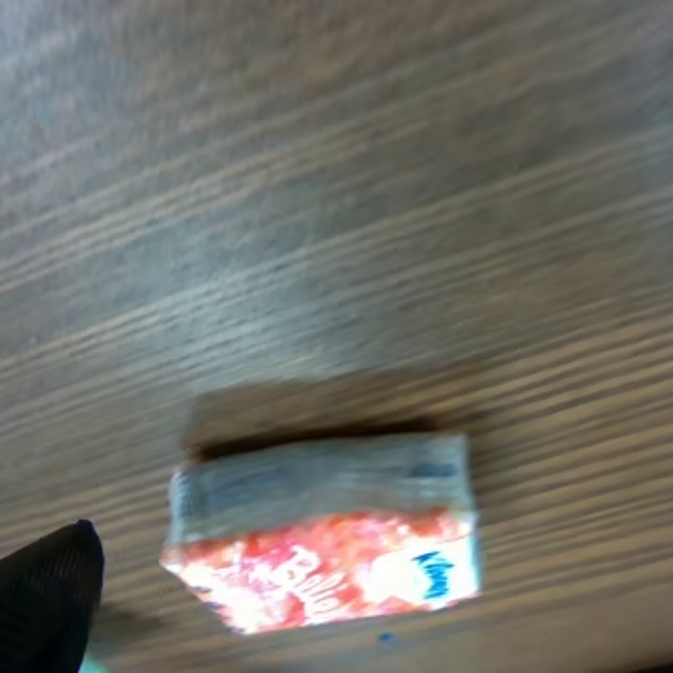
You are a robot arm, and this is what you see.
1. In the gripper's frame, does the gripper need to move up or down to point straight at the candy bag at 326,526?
down
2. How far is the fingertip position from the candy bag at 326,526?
43 millimeters
